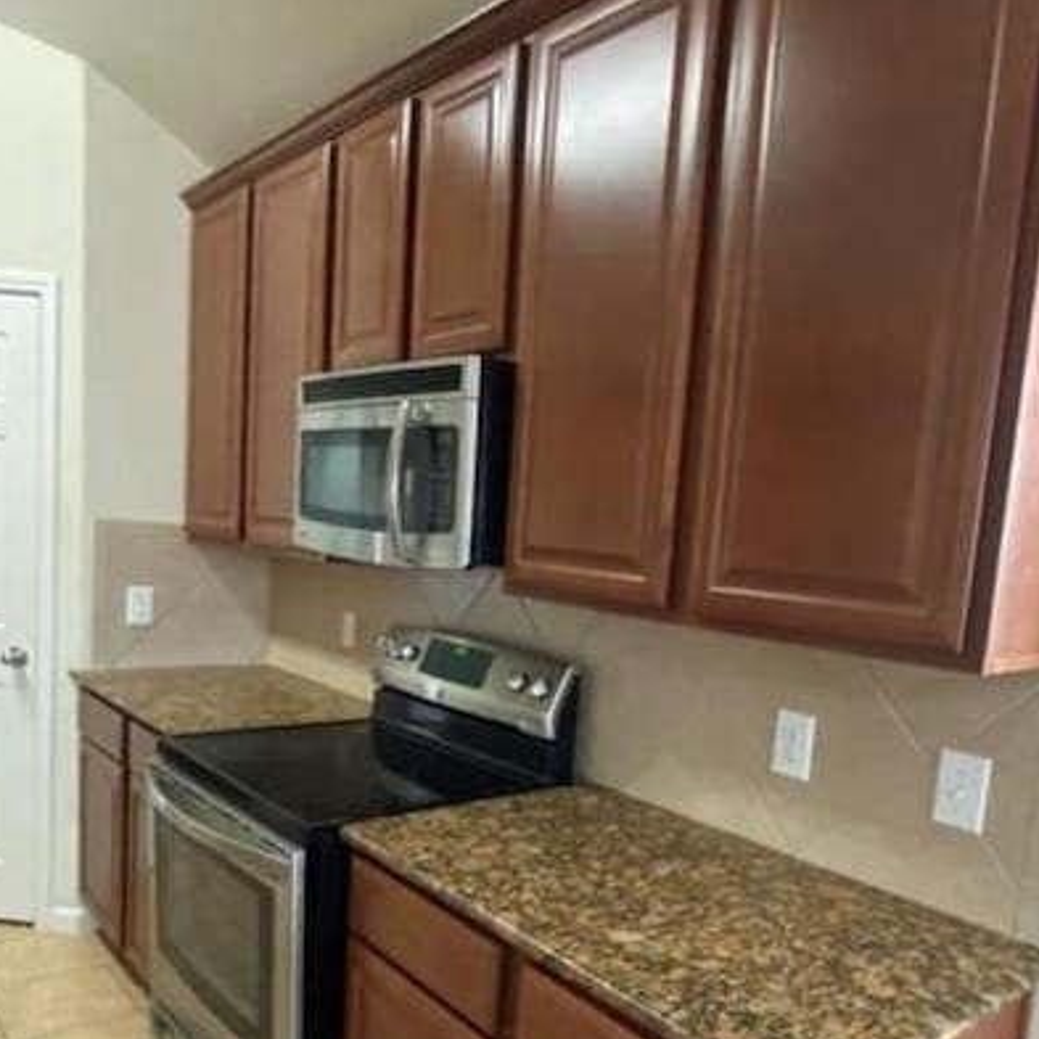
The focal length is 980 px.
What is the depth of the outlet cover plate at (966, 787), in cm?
156.6
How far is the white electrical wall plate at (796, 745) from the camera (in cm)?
179.3
